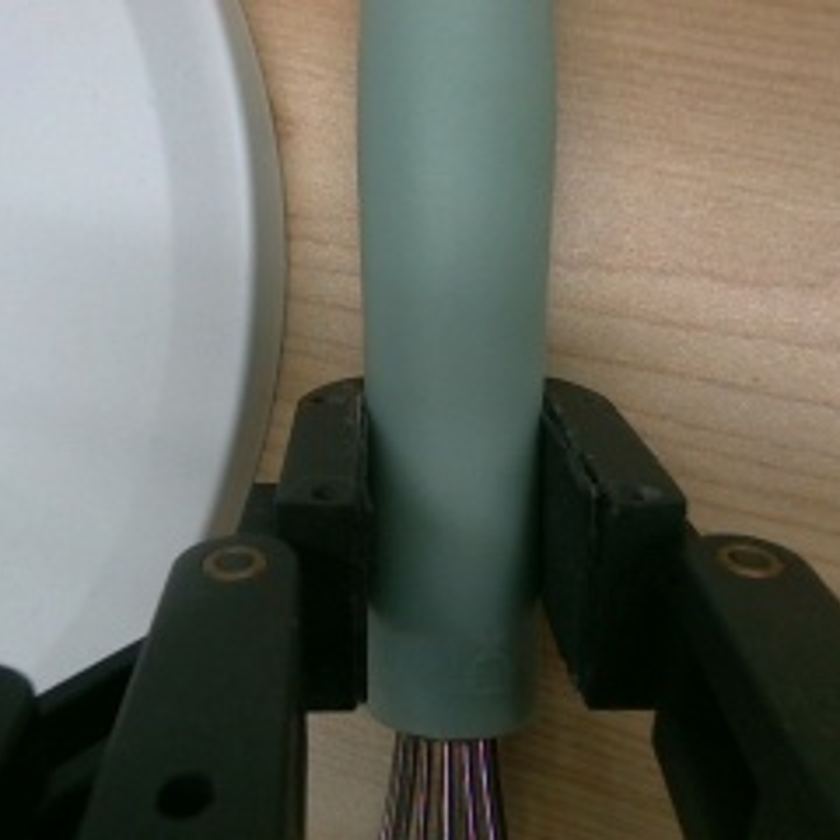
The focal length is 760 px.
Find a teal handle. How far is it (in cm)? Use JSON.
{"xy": [453, 57], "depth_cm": 7.8}
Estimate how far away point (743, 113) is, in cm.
10.4
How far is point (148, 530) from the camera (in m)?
0.109
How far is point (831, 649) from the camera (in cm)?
5.9
